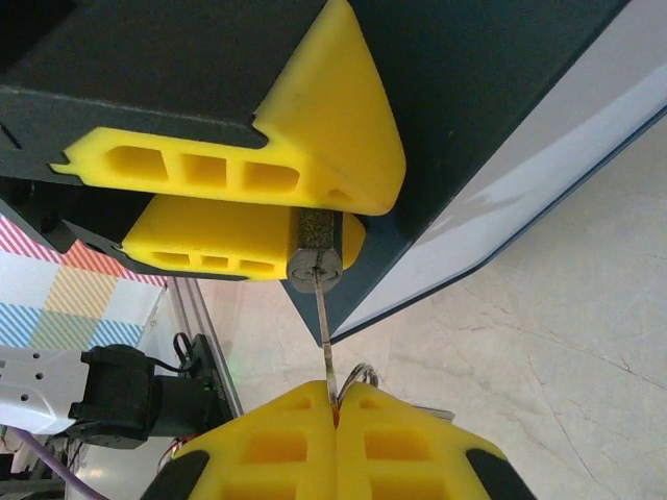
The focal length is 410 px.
Estimate, in the real 3D scene, the distance from the spot at pixel 89,160 to the spot at pixel 163,328. Tell me briefly.
Somewhere around 65.9 centimeters.

Estimate the extra distance from the camera to the spot at pixel 509,347 compared with the spot at pixel 517,31. Answer in a sentence.
I'd say 14.7 centimeters.

From where the camera stands, is the spot at pixel 537,74 or the spot at pixel 656,350 closer? Answer in a sentence.
The spot at pixel 537,74 is closer.

How far back from the lens is the spot at pixel 444,396? Tell me briefly.
Approximately 24.9 centimeters.

What distance is there between the spot at pixel 509,347 and the spot at pixel 656,350? Tell me briefly.
6.6 centimeters or so.

Depth-wise, the spot at pixel 163,328 or the spot at pixel 89,160: which comes first? Tell me briefly.
Going with the spot at pixel 89,160.

